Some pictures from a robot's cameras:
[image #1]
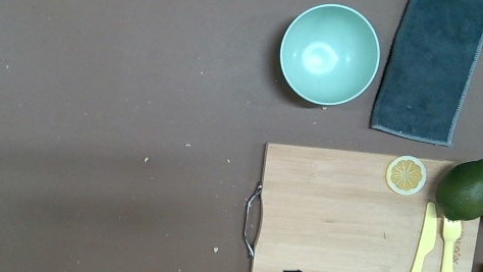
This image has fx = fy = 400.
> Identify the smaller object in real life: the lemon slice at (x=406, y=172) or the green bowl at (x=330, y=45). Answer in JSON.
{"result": "lemon slice"}
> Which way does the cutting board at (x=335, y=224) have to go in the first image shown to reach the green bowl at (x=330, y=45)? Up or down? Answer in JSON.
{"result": "up"}
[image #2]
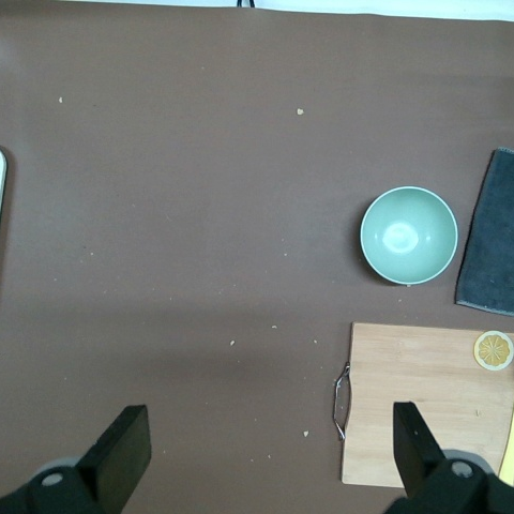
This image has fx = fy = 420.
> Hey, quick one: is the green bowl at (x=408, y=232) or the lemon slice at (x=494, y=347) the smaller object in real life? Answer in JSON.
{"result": "lemon slice"}
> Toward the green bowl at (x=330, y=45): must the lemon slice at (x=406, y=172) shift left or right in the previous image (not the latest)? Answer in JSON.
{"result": "left"}
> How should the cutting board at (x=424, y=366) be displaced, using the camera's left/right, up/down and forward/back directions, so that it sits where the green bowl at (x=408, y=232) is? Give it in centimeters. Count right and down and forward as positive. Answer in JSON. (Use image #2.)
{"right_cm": -2.5, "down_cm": -19.5, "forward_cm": -0.2}
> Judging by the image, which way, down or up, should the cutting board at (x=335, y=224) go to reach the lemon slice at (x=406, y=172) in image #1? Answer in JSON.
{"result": "up"}
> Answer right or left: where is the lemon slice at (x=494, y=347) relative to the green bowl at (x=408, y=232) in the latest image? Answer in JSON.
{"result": "right"}
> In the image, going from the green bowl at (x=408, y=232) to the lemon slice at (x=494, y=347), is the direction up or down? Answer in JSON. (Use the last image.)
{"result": "down"}
